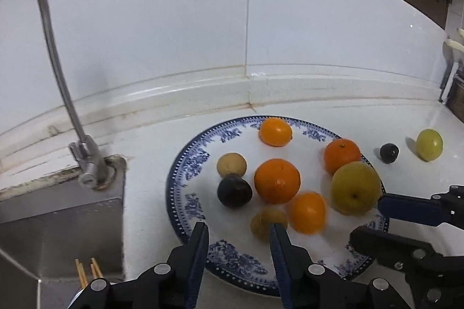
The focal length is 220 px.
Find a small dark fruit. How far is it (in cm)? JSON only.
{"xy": [234, 192], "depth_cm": 18.2}
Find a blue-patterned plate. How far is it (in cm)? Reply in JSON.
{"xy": [238, 258], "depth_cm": 15.3}
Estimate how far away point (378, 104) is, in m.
0.379
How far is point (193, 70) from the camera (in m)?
0.278
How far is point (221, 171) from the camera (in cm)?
20.6
